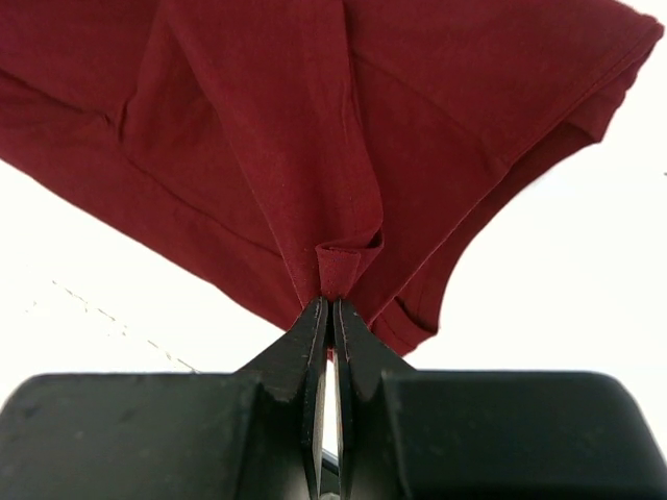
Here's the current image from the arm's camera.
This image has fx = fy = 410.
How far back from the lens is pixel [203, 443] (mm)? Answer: 30 millimetres
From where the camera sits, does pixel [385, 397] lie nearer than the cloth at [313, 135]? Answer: yes
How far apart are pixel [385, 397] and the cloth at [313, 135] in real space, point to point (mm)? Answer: 209 millimetres
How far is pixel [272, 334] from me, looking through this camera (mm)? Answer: 339 millimetres
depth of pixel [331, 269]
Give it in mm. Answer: 176 millimetres
